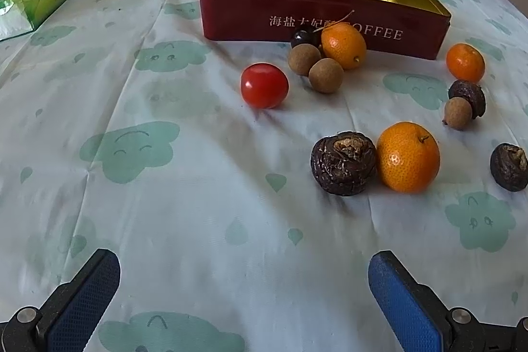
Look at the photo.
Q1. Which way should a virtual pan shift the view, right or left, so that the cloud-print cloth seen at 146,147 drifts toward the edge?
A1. right

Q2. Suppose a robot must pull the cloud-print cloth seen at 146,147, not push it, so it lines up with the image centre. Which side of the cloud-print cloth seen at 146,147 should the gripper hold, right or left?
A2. right

